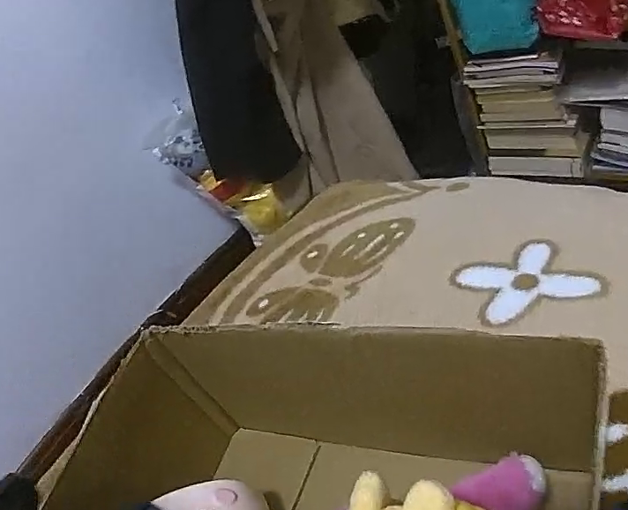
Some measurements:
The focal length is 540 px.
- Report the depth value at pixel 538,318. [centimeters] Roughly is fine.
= 34
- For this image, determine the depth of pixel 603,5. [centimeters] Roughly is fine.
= 74
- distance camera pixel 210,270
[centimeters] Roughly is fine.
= 140
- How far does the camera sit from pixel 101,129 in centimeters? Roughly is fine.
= 114
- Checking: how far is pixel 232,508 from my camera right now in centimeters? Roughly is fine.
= 26
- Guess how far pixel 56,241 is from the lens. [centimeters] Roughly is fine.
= 111
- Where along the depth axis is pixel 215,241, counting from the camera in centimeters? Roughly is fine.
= 141
